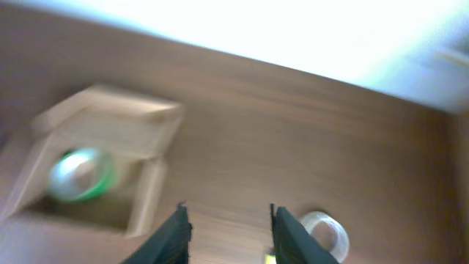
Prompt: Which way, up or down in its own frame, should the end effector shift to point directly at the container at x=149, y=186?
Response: down

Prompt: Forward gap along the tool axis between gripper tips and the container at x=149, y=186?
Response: approximately 26.8 centimeters

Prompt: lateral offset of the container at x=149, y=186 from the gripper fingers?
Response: left 14.8 centimeters

